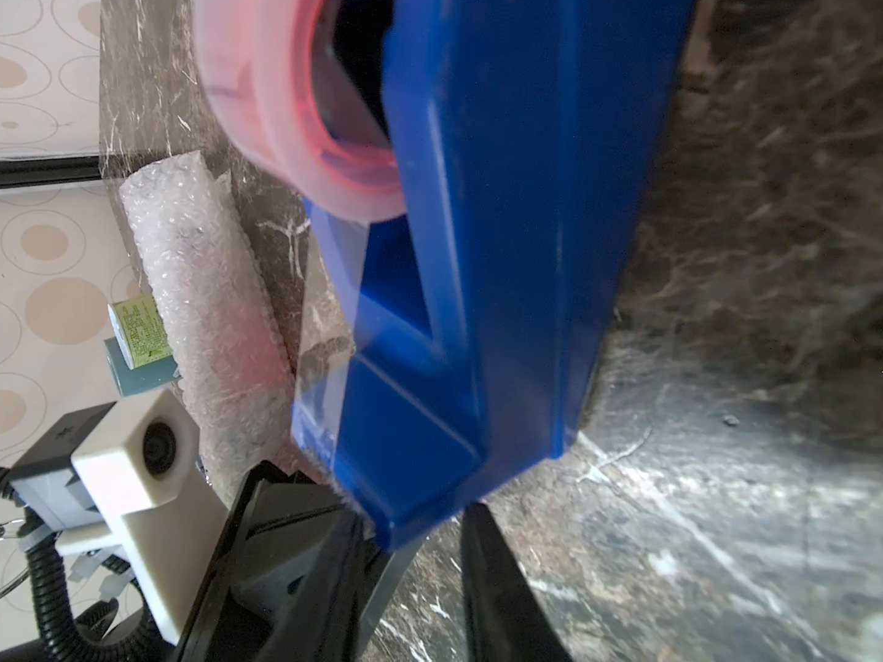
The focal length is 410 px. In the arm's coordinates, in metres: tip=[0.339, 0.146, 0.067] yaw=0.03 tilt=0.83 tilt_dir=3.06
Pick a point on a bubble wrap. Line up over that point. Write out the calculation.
Bubble wrap: pixel (199, 302)
Spot straight below the gripper: (416, 527)
Gap right in the image ≈ -0.208 m
Gap up in the image ≈ -0.018 m, ignoring height (the point only appears above the landing spot because of the viewpoint)
Image right, in the arm's axes = (cos(yaw), sin(yaw)) = (cos(0.03), sin(0.03)) = (1.000, 0.030)
Image up, in the arm's axes = (-sin(yaw), cos(yaw)) = (-0.030, 1.000)
Move = gap right * image right + gap up * image up = -0.208 * (1.000, 0.030) + (-0.018) * (-0.030, 1.000) = (-0.207, -0.024) m
Goal = tip + move = (0.339, 0.146) + (-0.207, -0.024) = (0.132, 0.122) m
Length of the move = sqrt((-0.207)^2 + (-0.024)^2) = 0.208 m
Already lined up (within 0.02 m)? 0.208 >= 0.02, so no
